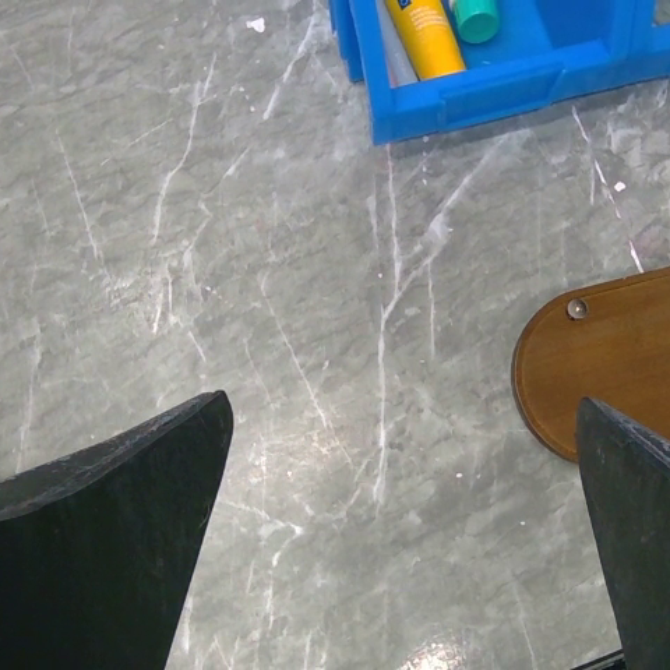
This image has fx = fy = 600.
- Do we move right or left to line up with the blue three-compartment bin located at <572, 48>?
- Right for the blue three-compartment bin located at <572, 48>.
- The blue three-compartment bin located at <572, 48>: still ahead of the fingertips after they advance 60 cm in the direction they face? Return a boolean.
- false
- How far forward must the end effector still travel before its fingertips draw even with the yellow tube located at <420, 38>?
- The yellow tube located at <420, 38> is 29.5 cm ahead.
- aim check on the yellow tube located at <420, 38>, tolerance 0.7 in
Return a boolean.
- false
